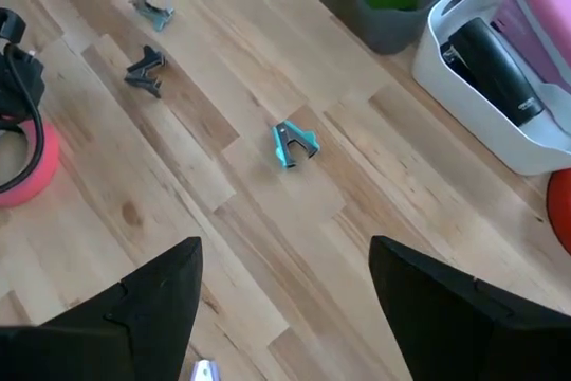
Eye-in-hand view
With respect to the white bin at (x=538, y=149), the fingertips show up on the left side of the frame.
In the image, the white bin at (x=538, y=149) is, relative to the pink roll at (x=14, y=197), on the right.
